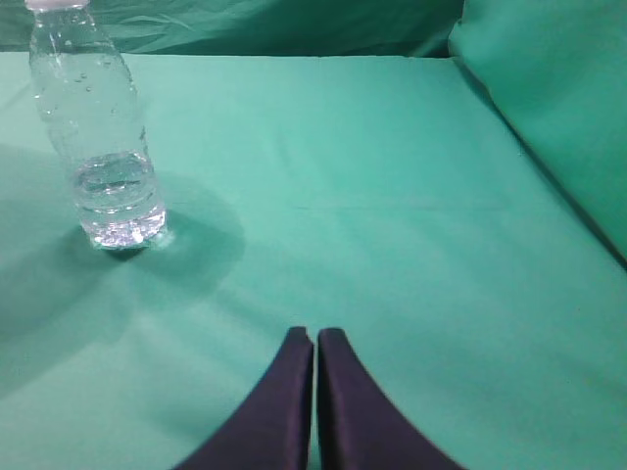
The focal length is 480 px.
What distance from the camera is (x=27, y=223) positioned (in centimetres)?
36.5

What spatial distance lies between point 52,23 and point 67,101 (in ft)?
0.130

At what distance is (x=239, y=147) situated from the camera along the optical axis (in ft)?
1.495

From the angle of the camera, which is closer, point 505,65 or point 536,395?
point 536,395

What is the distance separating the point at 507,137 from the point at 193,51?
43.8 cm

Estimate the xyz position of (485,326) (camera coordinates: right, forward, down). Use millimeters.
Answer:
(100, 285, 64)

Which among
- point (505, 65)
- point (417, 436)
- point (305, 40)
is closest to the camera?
point (417, 436)

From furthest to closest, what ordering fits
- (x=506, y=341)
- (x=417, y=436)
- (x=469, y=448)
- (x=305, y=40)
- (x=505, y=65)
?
(x=305, y=40)
(x=505, y=65)
(x=506, y=341)
(x=469, y=448)
(x=417, y=436)

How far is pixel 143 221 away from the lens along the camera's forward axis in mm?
330

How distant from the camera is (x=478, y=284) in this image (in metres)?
0.312

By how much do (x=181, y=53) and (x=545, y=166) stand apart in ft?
1.635

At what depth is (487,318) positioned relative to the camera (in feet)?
0.950

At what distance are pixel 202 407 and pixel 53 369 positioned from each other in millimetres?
88

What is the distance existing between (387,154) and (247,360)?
245mm

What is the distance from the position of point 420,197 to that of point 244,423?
1.087ft

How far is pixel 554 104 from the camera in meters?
0.420

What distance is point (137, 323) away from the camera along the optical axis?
289 mm

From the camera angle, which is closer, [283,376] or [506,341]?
[283,376]

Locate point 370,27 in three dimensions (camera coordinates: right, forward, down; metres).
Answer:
(0.074, 0.644, -0.253)

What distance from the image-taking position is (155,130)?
1.584 ft

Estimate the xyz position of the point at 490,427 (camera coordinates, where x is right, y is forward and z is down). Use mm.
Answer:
(85, 237, 103)

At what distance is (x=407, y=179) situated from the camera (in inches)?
16.11

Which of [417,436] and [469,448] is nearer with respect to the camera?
[417,436]
